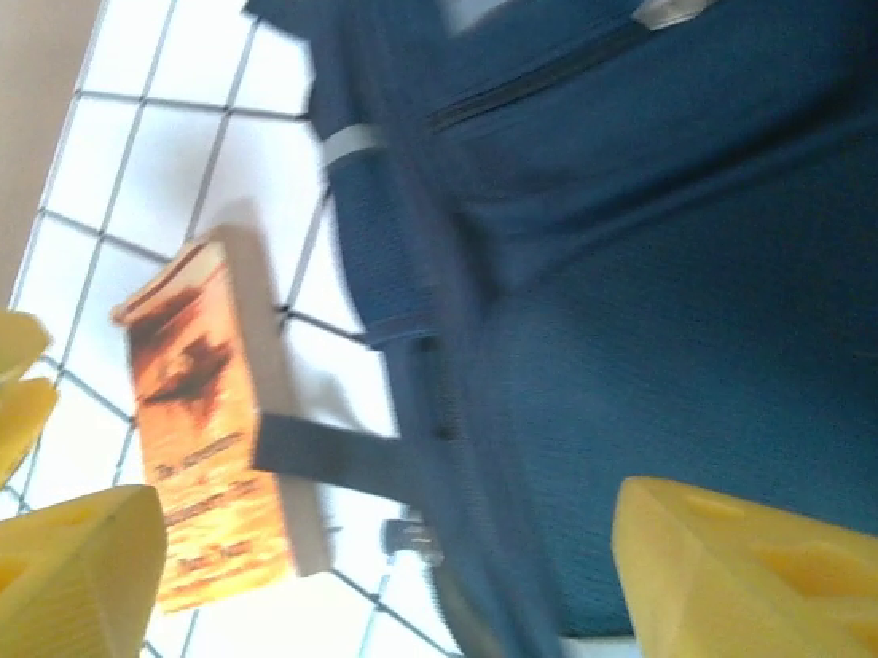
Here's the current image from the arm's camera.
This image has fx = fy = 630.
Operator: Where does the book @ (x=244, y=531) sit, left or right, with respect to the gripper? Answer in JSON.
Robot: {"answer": "left"}
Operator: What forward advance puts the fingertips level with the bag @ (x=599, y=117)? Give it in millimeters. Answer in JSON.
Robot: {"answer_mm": 108}
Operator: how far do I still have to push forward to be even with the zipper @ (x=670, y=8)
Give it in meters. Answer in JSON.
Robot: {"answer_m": 0.117}
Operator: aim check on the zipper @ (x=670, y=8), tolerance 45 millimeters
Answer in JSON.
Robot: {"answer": false}
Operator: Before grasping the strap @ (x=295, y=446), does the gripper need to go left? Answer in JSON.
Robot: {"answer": true}
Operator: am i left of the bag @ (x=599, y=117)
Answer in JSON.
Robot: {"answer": true}
